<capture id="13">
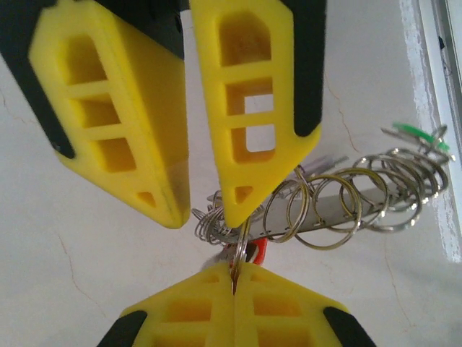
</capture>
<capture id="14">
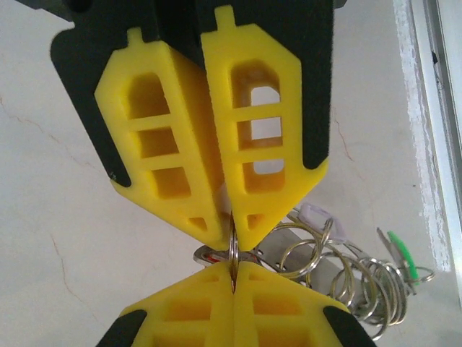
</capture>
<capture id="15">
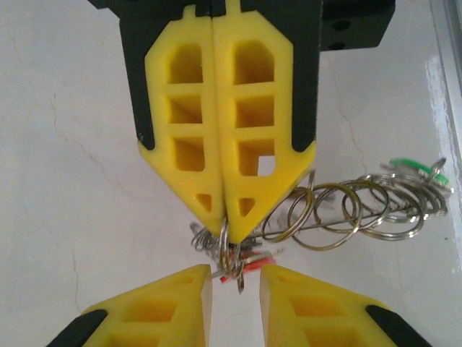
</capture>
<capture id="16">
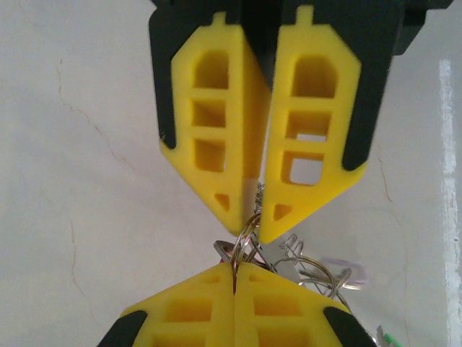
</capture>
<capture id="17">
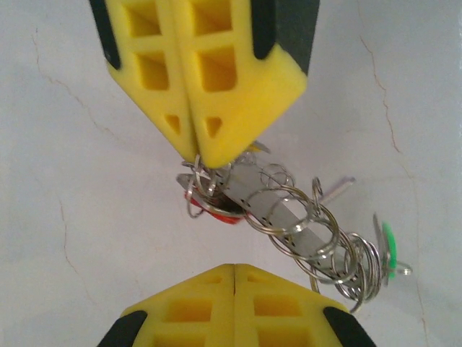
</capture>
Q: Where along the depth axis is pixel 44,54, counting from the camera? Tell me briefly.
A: Looks like 36.5 centimeters.
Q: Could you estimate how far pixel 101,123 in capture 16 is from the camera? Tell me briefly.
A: 36.1 centimeters from the camera.
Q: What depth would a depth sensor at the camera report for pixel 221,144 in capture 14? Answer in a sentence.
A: Its depth is about 6.6 centimeters.
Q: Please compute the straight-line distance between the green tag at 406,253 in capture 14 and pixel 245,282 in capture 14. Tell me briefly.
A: Estimated: 21.9 centimeters.
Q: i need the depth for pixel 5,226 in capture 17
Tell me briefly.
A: Roughly 37.5 centimeters.
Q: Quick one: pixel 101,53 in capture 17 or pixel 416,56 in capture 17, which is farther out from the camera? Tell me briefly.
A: Pixel 101,53 in capture 17, by depth.
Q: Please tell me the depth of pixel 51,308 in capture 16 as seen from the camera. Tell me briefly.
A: Roughly 34.6 centimeters from the viewpoint.
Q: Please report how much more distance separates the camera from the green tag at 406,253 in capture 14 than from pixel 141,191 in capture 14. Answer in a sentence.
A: The gap is 16.1 centimeters.
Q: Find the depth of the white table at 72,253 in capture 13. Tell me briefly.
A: Somewhere near 35.0 centimeters.
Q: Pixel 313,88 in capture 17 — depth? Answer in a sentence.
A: Its depth is about 23.4 centimeters.
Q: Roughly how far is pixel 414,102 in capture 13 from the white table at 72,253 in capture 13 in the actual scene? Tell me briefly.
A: Roughly 40.0 centimeters.
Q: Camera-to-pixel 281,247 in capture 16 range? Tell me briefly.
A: 25.6 centimeters from the camera.
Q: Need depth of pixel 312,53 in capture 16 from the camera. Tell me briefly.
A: 6.6 centimeters or so.
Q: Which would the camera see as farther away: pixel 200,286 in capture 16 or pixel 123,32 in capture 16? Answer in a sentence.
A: Pixel 123,32 in capture 16 is the more distant one.
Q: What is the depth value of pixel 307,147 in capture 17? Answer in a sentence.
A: I'd say 23.4 centimeters.
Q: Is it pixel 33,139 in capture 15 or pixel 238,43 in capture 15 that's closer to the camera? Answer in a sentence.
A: That's pixel 238,43 in capture 15.
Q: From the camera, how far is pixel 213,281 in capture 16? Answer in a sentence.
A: It's about 7.9 centimeters away.
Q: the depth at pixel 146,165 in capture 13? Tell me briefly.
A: Around 7.3 centimeters.
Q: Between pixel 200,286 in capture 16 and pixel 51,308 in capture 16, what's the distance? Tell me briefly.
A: ~37.1 centimeters
